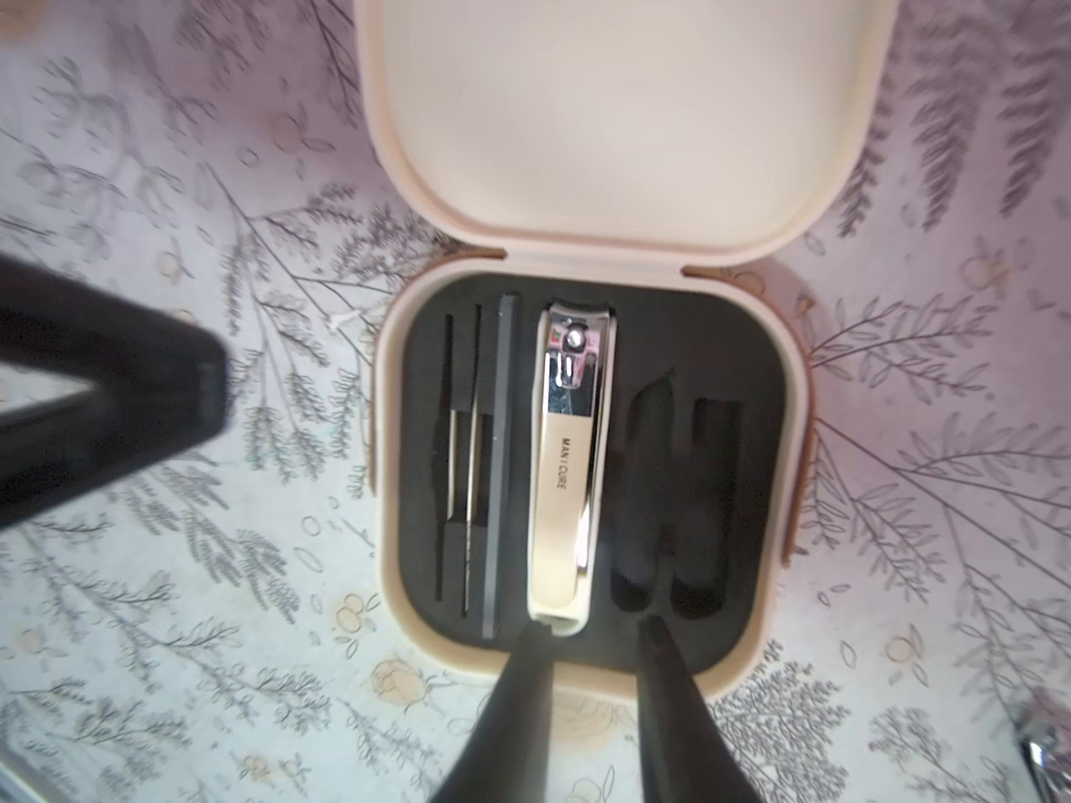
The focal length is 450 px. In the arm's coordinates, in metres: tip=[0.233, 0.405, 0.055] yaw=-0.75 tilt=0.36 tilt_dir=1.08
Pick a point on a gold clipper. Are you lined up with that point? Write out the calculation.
Gold clipper: pixel (569, 460)
Spot straight below the gripper: (605, 576)
Error right in the picture ≈ -0.009 m
Error up in the picture ≈ 0.033 m
Picture right, in the arm's axes = (cos(yaw), sin(yaw)) = (cos(-0.75), sin(-0.75)) = (0.732, -0.682)
Picture up, in the arm's axes = (-sin(yaw), cos(yaw)) = (0.682, 0.732)
Move = error right × picture right + error up × picture up = -0.009 × (0.732, -0.682) + 0.033 × (0.682, 0.732) = (0.016, 0.030) m
Goal = tip + move = (0.233, 0.405) + (0.016, 0.030) = (0.249, 0.435) m
Distance to move = √(0.016² + 0.030²) = 0.034 m
Lined up (within 0.02 m)? 0.034 ≥ 0.02, so no
